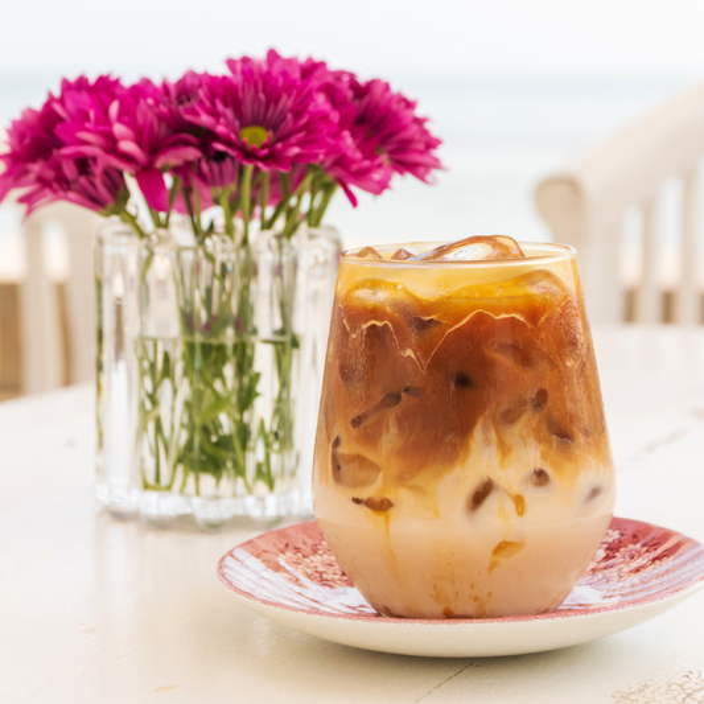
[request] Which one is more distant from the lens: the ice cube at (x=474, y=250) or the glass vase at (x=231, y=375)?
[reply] The glass vase, I'd say.
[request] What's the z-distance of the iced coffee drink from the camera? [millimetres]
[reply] I'd estimate 391 mm.
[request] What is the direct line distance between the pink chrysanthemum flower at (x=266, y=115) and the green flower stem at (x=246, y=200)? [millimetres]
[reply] 35 mm or so.
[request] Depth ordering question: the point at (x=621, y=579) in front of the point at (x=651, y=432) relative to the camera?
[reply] yes
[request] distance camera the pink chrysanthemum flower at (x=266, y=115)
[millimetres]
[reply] It's 504 mm away.
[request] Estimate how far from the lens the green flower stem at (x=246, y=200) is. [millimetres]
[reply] It's roughly 524 mm from the lens.
